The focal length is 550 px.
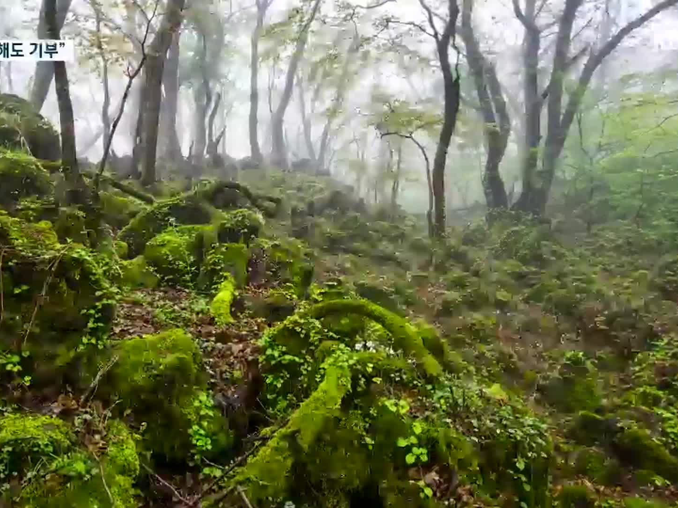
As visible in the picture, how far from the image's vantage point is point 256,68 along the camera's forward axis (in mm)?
28819

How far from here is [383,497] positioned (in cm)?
432

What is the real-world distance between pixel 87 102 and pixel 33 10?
3068 cm

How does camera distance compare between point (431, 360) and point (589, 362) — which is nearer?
point (431, 360)

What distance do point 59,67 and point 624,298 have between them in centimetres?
1199

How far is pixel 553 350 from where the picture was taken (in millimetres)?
10246

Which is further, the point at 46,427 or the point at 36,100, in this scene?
the point at 36,100

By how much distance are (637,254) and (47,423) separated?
16.9 meters

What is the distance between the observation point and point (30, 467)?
3.43 meters

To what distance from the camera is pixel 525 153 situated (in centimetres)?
2208

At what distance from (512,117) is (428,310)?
27713 mm

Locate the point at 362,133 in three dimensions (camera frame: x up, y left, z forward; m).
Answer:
(9.22, -1.79, 42.12)

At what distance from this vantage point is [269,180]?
24.1 m

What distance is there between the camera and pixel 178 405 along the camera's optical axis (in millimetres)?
4612

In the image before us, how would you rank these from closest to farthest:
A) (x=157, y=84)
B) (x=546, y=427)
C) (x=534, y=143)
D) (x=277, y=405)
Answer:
(x=277, y=405)
(x=546, y=427)
(x=157, y=84)
(x=534, y=143)

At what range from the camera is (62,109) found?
8556 millimetres

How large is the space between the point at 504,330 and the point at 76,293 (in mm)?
8456

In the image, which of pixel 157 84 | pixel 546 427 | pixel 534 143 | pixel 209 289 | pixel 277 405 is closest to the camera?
pixel 277 405

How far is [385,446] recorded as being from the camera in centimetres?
450

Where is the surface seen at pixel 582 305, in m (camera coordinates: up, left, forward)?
(-1.10, -5.24, 12.13)

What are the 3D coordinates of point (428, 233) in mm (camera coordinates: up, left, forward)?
(751, -3254, 20336)

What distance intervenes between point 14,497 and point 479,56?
2101 cm

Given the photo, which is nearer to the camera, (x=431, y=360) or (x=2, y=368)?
(x=2, y=368)
